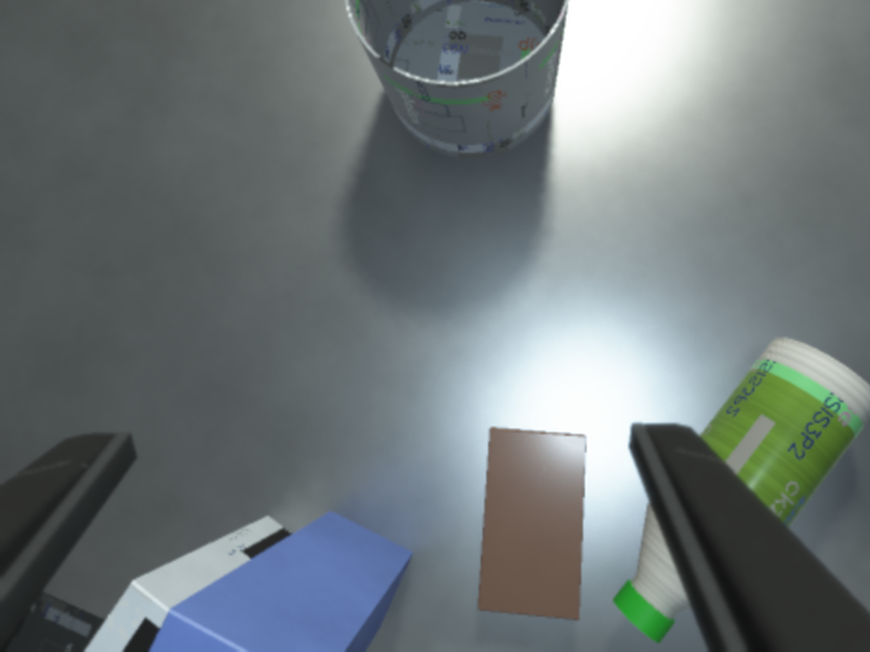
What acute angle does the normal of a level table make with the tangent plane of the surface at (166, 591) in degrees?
0
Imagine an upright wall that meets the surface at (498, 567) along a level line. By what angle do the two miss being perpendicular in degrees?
0
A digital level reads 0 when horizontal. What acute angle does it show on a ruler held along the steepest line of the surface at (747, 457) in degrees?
26
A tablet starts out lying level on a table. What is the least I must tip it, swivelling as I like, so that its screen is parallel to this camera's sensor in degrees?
10
